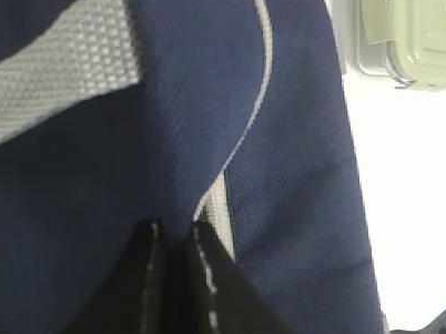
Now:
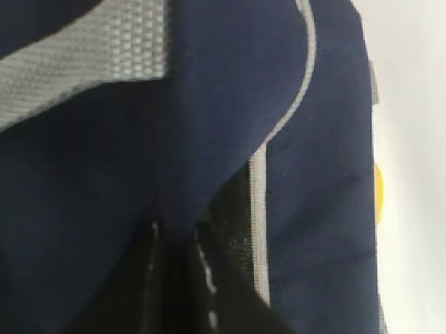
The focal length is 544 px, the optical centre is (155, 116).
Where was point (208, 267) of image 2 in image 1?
on the gripper
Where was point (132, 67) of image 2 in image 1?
moved
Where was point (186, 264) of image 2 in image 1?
on the gripper
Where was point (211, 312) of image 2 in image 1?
on the gripper
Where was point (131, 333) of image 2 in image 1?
on the gripper
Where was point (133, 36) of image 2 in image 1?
moved
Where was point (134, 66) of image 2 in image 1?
moved
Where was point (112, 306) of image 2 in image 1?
on the gripper
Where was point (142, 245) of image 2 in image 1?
on the gripper
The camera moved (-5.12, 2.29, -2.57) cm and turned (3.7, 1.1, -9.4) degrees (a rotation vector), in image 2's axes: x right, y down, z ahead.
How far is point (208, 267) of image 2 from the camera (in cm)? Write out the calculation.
Match in image 1: it moves with the camera, so can't triangulate
Estimated depth ≈ 9.4 cm
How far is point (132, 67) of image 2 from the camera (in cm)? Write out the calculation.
Match in image 1: it moved, so can't triangulate
Estimated depth ≈ 9.7 cm
